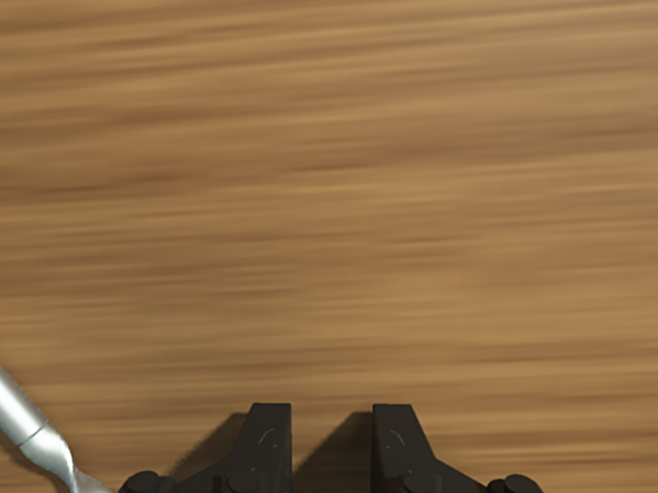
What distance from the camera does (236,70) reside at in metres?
0.100

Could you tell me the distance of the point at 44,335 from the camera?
0.379 ft

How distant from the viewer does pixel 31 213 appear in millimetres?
109

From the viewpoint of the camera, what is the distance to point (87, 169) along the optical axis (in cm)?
10.6

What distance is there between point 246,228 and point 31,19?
5.3cm

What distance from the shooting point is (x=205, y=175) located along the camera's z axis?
0.105 metres

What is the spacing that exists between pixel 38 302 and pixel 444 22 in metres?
0.095

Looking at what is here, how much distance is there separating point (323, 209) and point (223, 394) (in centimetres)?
4.5

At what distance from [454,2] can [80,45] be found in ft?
0.218

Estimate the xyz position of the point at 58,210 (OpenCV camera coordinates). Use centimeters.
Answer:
(-5.2, -0.7, 10.9)

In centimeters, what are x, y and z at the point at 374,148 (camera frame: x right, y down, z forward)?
(0.8, -1.8, 10.2)

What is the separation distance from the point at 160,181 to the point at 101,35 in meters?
0.028

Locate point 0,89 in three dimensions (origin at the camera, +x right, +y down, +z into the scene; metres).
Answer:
(-0.061, -0.029, 0.104)

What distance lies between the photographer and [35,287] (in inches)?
4.44

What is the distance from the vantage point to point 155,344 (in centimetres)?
11.5

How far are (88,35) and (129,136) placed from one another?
1.9 cm

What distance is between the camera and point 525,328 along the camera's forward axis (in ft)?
0.359

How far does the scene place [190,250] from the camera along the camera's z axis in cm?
10.9
